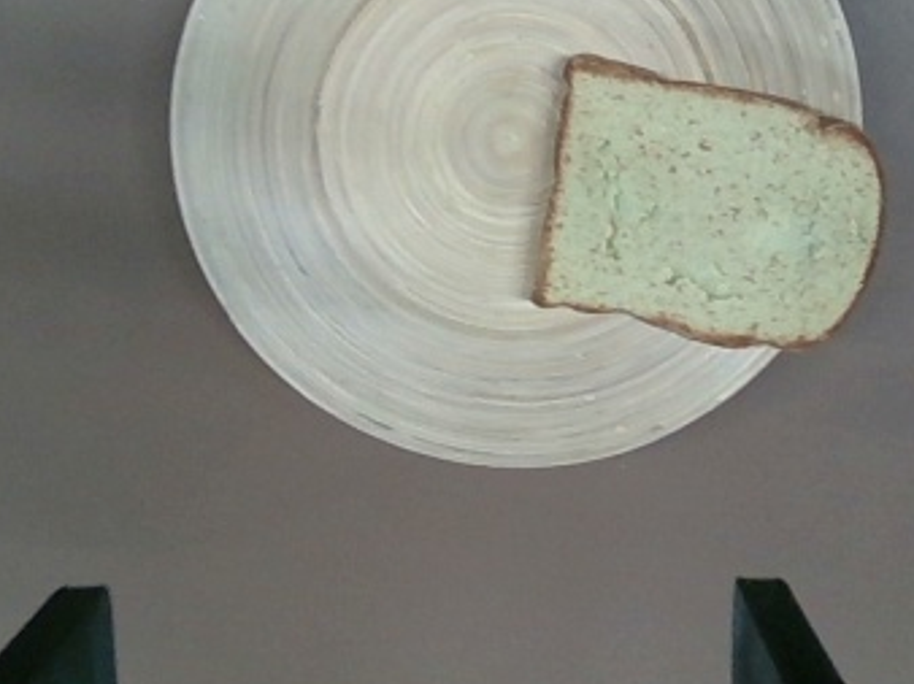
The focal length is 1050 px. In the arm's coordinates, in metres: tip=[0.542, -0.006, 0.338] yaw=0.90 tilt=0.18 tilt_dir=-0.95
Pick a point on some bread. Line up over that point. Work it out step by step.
Bread: pixel (712, 214)
Going straight down, the gripper lands at: (507, 156)
Gap right in the picture ≈ 0.090 m
Gap up in the picture ≈ -0.018 m
Picture right, in the arm's axes = (cos(yaw), sin(yaw)) = (cos(0.90), sin(0.90)) = (0.622, 0.783)
Picture up, in the arm's axes = (-sin(yaw), cos(yaw)) = (-0.783, 0.622)
Move = gap right × picture right + gap up × picture up = 0.090 × (0.622, 0.783) + (-0.018) × (-0.783, 0.622) = (0.070, 0.059) m
Goal = tip + move = (0.542, -0.006) + (0.070, 0.059) = (0.612, 0.053) m
Length of the move = √(0.070² + 0.059²) = 0.092 m
Lined up before the move (within 0.02 m)? 0.092 ≥ 0.02, so no
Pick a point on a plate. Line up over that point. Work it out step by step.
Plate: pixel (388, 20)
Going straight down, the gripper lands at: (507, 156)
Gap right in the picture ≈ -0.052 m
Gap up in the picture ≈ 0.064 m
Picture right, in the arm's axes = (cos(yaw), sin(yaw)) = (cos(0.90), sin(0.90)) = (0.622, 0.783)
Picture up, in the arm's axes = (-sin(yaw), cos(yaw)) = (-0.783, 0.622)
Move = gap right × picture right + gap up × picture up = -0.052 × (0.622, 0.783) + 0.064 × (-0.783, 0.622) = (-0.082, -0.001) m
Goal = tip + move = (0.542, -0.006) + (-0.082, -0.001) = (0.460, -0.007) m
Length of the move = √((-0.082)² + (-0.001)²) = 0.082 m
Lined up before the move (within 0.02 m)? 0.082 ≥ 0.02, so no
